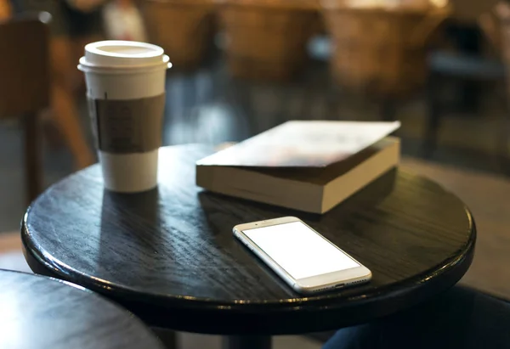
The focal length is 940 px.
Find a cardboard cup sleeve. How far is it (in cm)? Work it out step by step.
Pixel: (127, 124)
Endpoints: (92, 125), (161, 122)
Span in pixels = sqrt((161 - 92)**2 + (125 - 122)**2) = 69 px
True span ~ 6.8 cm
Depth = focal length * true span / span in pixels = 940 * 6.8 / 69 = 92.6 cm
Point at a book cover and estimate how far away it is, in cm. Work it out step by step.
Pixel: (303, 144)
Endpoints: (196, 163), (399, 126)
Span in pixels = sqrt((399 - 196)**2 + (163 - 126)**2) = 206 px
True span ~ 20.9 cm
Depth = focal length * true span / span in pixels = 940 * 20.9 / 206 = 95.4 cm
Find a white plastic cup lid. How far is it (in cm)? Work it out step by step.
Pixel: (122, 54)
Endpoints: (82, 57), (167, 56)
Span in pixels = sqrt((167 - 82)**2 + (57 - 56)**2) = 85 px
True span ~ 8.2 cm
Depth = focal length * true span / span in pixels = 940 * 8.2 / 85 = 90.7 cm
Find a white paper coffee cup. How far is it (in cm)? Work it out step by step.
Pixel: (122, 90)
Endpoints: (121, 41), (131, 192)
Span in pixels = sqrt((131 - 121)**2 + (192 - 41)**2) = 151 px
True span ~ 14.6 cm
Depth = focal length * true span / span in pixels = 940 * 14.6 / 151 = 90.9 cm
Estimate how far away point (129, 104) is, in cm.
91.0
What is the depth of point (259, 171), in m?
0.902
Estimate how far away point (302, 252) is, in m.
0.797
